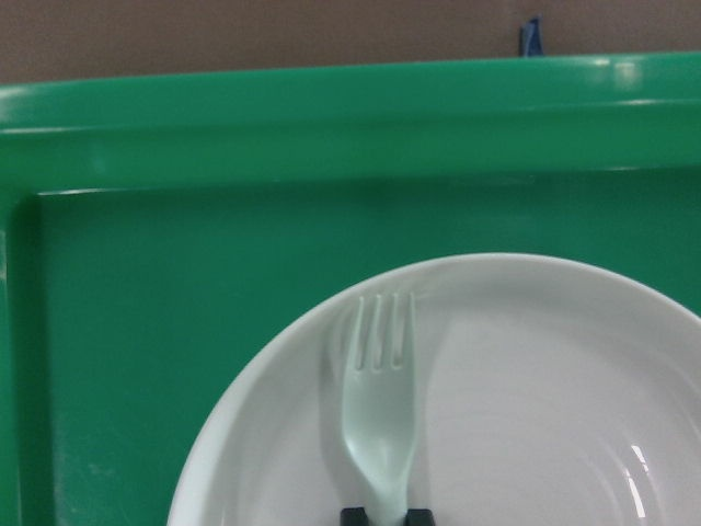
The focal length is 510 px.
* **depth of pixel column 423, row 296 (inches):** 5.9
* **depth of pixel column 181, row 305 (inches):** 6.4
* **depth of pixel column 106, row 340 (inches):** 6.4
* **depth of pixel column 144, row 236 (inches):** 6.4
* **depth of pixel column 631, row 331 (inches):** 5.8
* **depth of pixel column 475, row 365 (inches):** 6.1
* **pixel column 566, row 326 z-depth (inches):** 6.0
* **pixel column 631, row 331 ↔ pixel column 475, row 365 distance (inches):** 1.8
